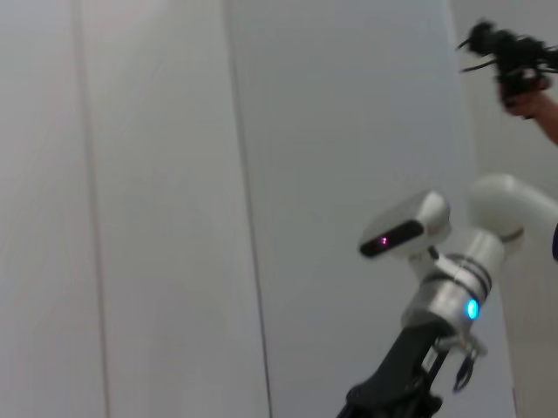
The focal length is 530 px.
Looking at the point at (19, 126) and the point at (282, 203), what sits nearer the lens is the point at (19, 126).
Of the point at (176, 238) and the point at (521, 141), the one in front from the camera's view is the point at (176, 238).
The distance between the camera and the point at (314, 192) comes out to 93.9 cm.
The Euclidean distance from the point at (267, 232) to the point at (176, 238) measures 24.9 cm.
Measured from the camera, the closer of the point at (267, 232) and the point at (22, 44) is the point at (22, 44).
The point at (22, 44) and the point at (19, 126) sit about 9.3 cm from each other.
